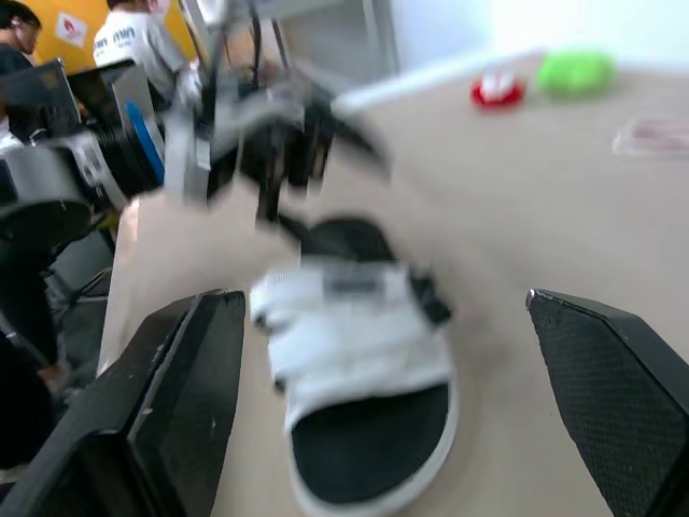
Question: I want to know how far the surface at x=78, y=190 is from the surface at x=204, y=135. Report lengths in inches.
Answer: 6.4 inches

Question: How far back from the lens is the surface at x=412, y=302? Report lengths in inches.
Answer: 10.2 inches

Question: What distance is there between the surface at x=362, y=469 and the surface at x=315, y=409? Report lengths in inches.
Answer: 1.6 inches

Question: Tell me how far into the scene the surface at x=251, y=451 sits, measured from the camera. Report lengths in inches.
Answer: 9.8 inches

Question: What's the z-distance of the surface at x=315, y=409 from the camera? Report lengths in inches.
Answer: 9.3 inches

Question: In terms of depth, which comes first from the camera: the surface at x=78, y=190 or the surface at x=362, y=469?
Answer: the surface at x=362, y=469

